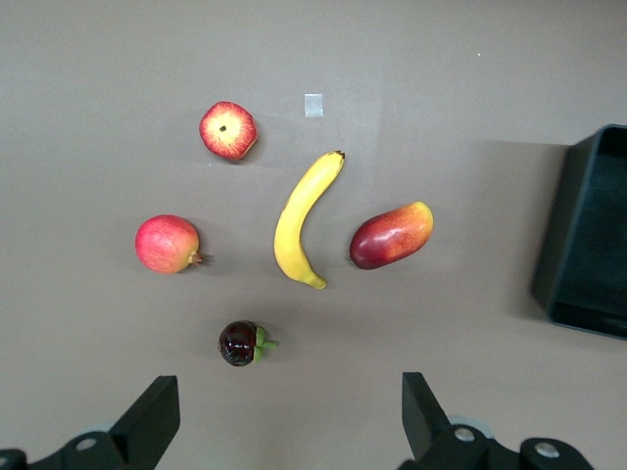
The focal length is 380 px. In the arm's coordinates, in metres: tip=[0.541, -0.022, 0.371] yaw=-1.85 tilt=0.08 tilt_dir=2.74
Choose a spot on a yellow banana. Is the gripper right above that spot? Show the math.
Yellow banana: at (290, 257)
Spot straight below the gripper: (312, 238)
Gap right in the image ≈ -0.028 m
Gap up in the image ≈ -0.019 m
Image right, in the arm's axes = (cos(yaw), sin(yaw)) = (cos(-1.85), sin(-1.85)) = (-0.276, -0.961)
Image up, in the arm's axes = (-sin(yaw), cos(yaw)) = (0.961, -0.276)
Move = gap right · image right + gap up · image up = -0.028 · (-0.276, -0.961) + (-0.019) · (0.961, -0.276) = (-0.011, 0.032) m
Target = tip + move = (0.541, -0.022) + (-0.011, 0.032) = (0.530, 0.010) m
Distance to move = √((-0.011)² + 0.032²) = 0.034 m
Lined up (within 0.02 m)? 0.034 ≥ 0.02, so no
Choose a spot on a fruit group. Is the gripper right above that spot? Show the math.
Fruit group: at (167, 239)
Spot straight below the gripper: (312, 238)
Gap right in the image ≈ -0.177 m
Gap up in the image ≈ 0.013 m
Image right, in the arm's axes = (cos(yaw), sin(yaw)) = (cos(-1.85), sin(-1.85)) = (-0.276, -0.961)
Image up, in the arm's axes = (-sin(yaw), cos(yaw)) = (0.961, -0.276)
Move = gap right · image right + gap up · image up = -0.177 · (-0.276, -0.961) + 0.013 · (0.961, -0.276) = (0.061, 0.167) m
Target = tip + move = (0.541, -0.022) + (0.061, 0.167) = (0.602, 0.145) m
Distance to move = √(0.061² + 0.167²) = 0.178 m
Lined up (within 0.02 m)? 0.178 ≥ 0.02, so no
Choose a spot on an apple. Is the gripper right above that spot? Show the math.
Apple: at (227, 127)
Spot straight below the gripper: (312, 238)
Gap right in the image ≈ -0.096 m
Gap up in the image ≈ 0.145 m
Image right, in the arm's axes = (cos(yaw), sin(yaw)) = (cos(-1.85), sin(-1.85)) = (-0.276, -0.961)
Image up, in the arm's axes = (-sin(yaw), cos(yaw)) = (0.961, -0.276)
Move = gap right · image right + gap up · image up = -0.096 · (-0.276, -0.961) + 0.145 · (0.961, -0.276) = (0.166, 0.052) m
Target = tip + move = (0.541, -0.022) + (0.166, 0.052) = (0.707, 0.030) m
Distance to move = √(0.166² + 0.052²) = 0.174 m
Lined up (within 0.02 m)? 0.174 ≥ 0.02, so no
